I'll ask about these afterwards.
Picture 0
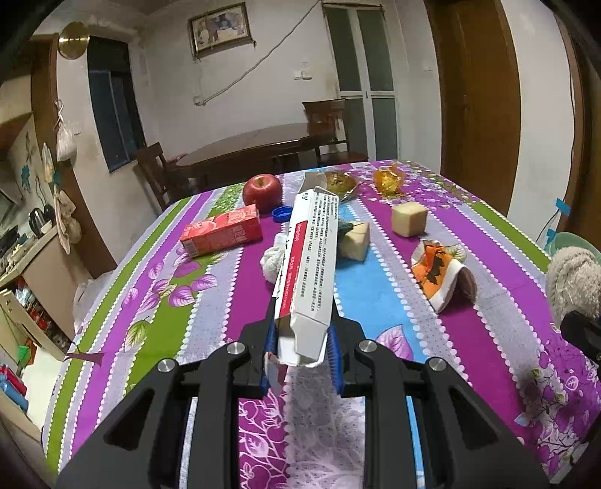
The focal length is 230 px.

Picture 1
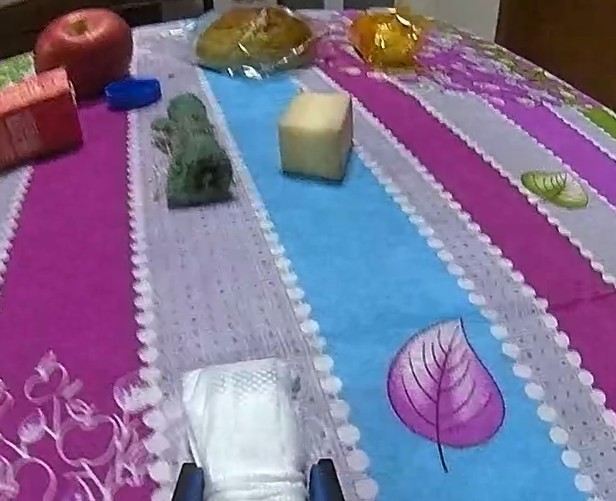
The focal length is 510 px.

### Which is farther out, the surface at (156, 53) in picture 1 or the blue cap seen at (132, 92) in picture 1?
The surface at (156, 53) in picture 1, I'd say.

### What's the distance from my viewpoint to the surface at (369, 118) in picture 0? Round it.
Maybe 216 centimetres.

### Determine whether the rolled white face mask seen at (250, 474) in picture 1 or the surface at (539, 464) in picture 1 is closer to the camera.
Pretty sure it's the rolled white face mask seen at (250, 474) in picture 1.

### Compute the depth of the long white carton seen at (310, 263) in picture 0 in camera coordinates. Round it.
Estimated at 11 centimetres.

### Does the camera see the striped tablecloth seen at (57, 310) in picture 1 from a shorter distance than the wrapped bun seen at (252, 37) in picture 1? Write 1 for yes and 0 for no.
1

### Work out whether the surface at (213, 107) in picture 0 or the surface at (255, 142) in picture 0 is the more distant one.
The more distant is the surface at (213, 107) in picture 0.

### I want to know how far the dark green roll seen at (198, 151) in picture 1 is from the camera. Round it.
Somewhere near 23 centimetres.

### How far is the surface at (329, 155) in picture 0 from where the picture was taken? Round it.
The depth is 218 centimetres.

